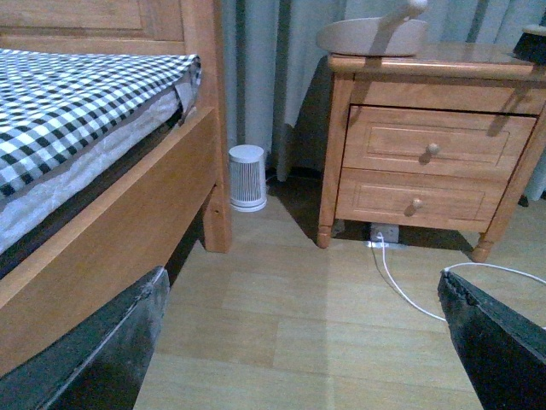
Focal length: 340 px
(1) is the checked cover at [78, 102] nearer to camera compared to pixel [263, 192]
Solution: yes
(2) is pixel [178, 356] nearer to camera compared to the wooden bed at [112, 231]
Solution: no
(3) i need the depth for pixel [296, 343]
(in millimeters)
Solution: around 680 mm
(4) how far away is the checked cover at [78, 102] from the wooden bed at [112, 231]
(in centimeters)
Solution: around 13.7 cm
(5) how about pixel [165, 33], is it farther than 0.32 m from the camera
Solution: yes
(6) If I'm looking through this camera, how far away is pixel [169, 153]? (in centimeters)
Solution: around 48.3 cm
